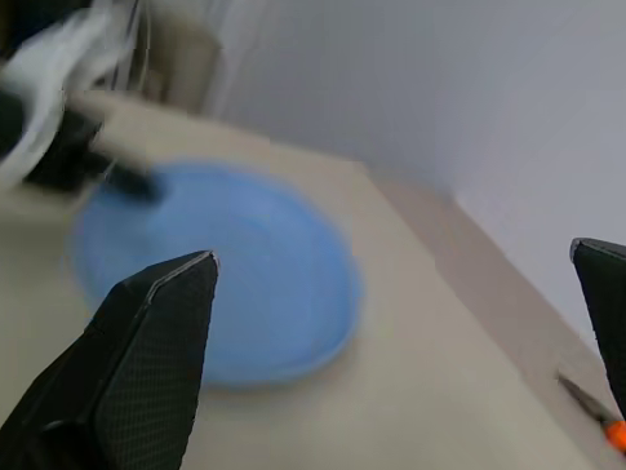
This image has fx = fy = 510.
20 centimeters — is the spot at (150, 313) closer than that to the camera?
Yep.
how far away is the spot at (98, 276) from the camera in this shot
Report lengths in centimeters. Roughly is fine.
Estimated at 32 centimeters.
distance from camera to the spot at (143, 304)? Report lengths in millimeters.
72 millimeters, roughly.
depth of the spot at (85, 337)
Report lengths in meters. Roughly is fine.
It's roughly 0.07 meters from the lens.
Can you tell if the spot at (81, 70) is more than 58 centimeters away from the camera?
Nope.
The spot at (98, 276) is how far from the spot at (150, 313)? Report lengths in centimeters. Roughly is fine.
I'd say 28 centimeters.
